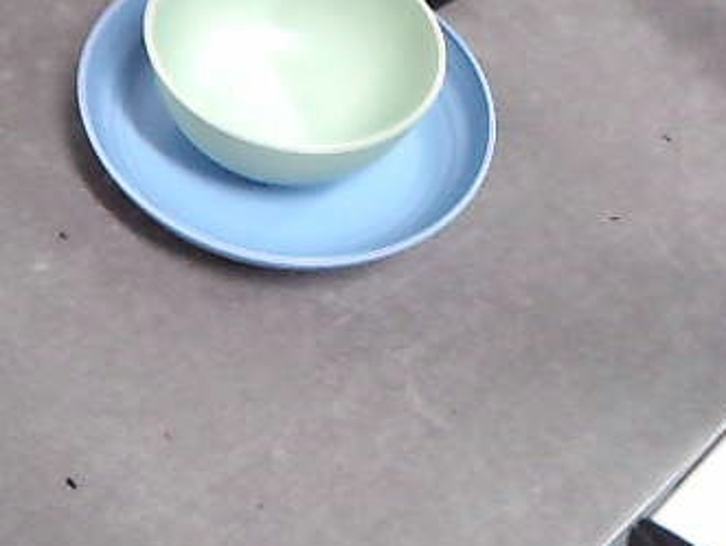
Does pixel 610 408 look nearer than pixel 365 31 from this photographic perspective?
Yes

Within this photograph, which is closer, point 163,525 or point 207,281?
point 163,525

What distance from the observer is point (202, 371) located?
0.417 metres

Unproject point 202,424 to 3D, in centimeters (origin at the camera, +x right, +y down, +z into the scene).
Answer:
(-6.6, 6.2, 40.2)

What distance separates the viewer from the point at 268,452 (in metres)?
0.403

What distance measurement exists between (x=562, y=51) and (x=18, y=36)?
315 millimetres

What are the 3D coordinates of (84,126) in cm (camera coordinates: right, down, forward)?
(-13.7, -7.3, 48.2)

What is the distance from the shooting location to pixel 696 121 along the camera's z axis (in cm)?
60.8

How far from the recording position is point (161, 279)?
0.440m

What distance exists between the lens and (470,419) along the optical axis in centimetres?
44.0

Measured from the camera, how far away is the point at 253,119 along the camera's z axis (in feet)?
1.665

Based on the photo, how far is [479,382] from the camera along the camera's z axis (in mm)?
454

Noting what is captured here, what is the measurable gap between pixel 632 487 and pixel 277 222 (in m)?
0.197

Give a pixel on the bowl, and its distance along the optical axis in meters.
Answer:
(288, 40), 0.539 meters

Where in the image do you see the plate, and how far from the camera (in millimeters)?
(202,194), 467 millimeters

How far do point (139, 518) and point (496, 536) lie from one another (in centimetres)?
14.5

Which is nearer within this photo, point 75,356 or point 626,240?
point 75,356

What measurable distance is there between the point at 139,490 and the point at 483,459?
0.484 feet

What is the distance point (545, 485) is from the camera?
1.410 feet
